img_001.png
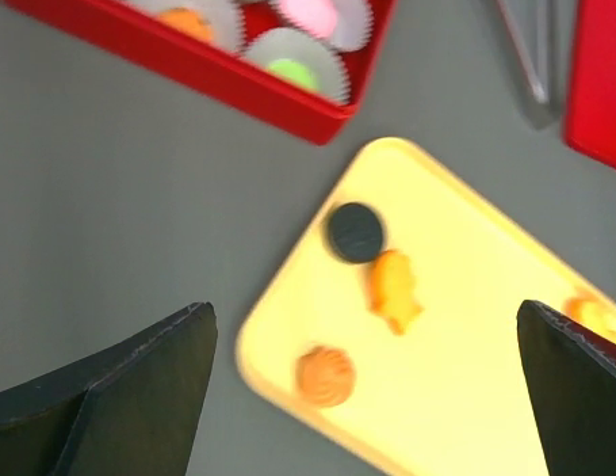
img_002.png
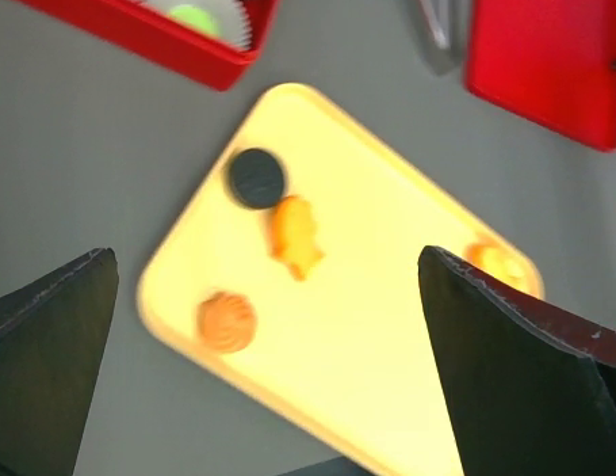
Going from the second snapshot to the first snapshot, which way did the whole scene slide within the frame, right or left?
right
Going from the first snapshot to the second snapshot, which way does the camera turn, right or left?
right
